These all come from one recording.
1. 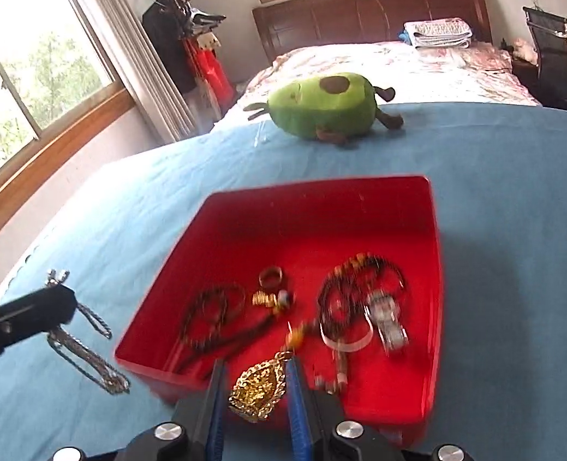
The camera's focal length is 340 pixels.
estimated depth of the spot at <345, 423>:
8 cm
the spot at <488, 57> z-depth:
163 cm
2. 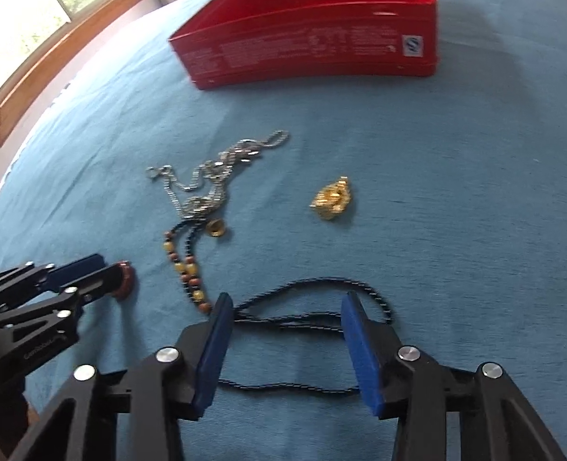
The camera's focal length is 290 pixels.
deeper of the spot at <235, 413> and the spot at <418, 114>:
the spot at <418, 114>
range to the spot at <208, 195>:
20 cm
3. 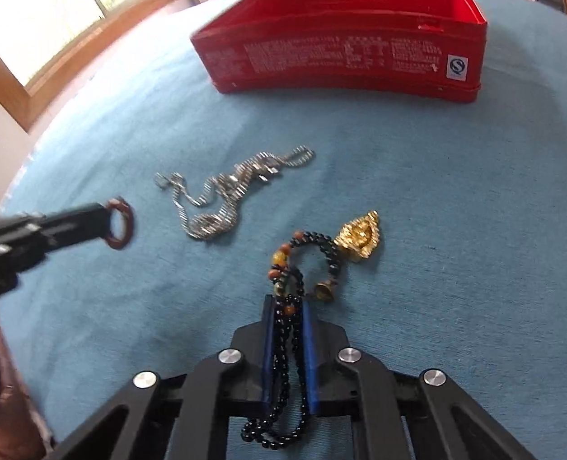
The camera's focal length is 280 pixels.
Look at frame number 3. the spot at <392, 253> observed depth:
13 cm
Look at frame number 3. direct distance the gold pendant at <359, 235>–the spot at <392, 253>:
2 cm
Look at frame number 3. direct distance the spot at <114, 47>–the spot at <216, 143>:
163 cm
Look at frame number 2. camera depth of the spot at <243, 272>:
17 cm
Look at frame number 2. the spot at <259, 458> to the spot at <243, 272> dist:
11 cm
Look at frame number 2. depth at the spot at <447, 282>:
13 cm
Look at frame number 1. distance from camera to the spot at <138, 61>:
174 cm
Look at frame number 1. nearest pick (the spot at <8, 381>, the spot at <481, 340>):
the spot at <481, 340>
